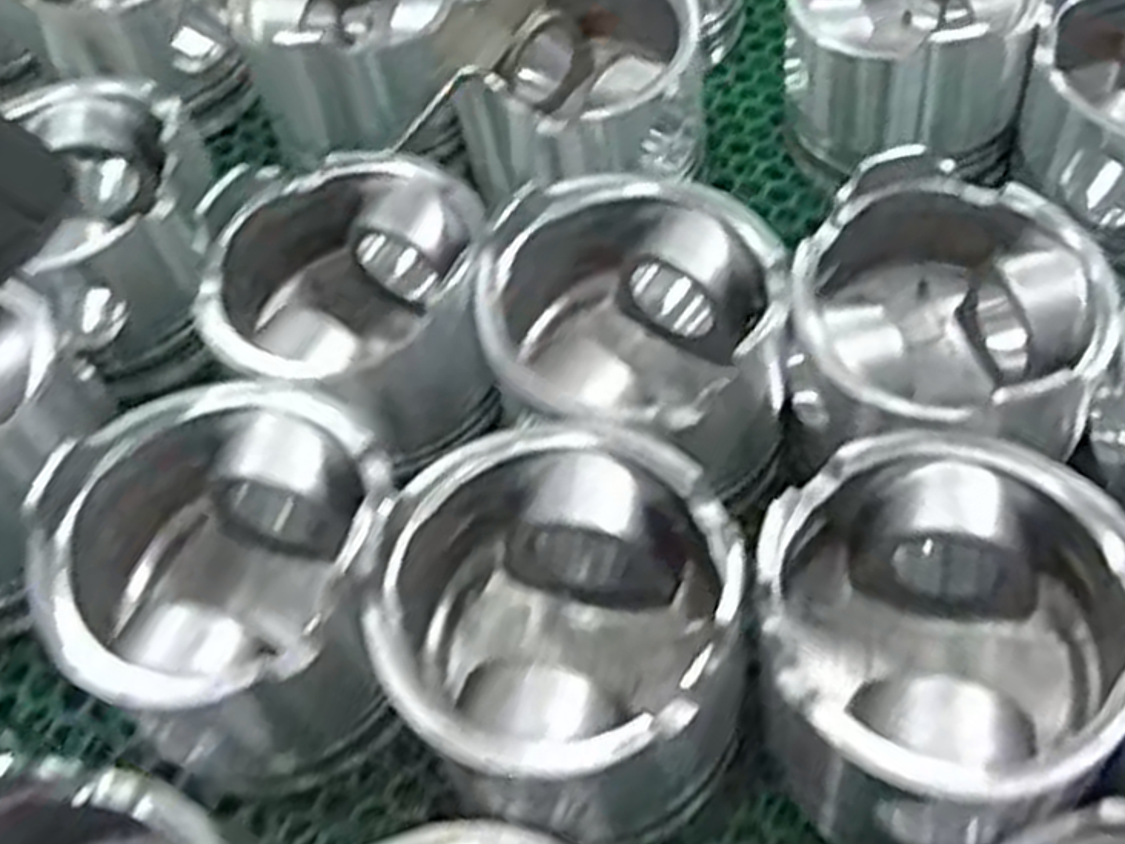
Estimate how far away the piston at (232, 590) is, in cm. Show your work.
Edges: (237, 381), (237, 798)
True size: about 11.8 cm
Size in pixels = 798 - 381 = 417 px
Focal length: about 1210 px
Depth = focal length * true size / size in pixels = 1210 * 11.8 / 417 = 34.2 cm
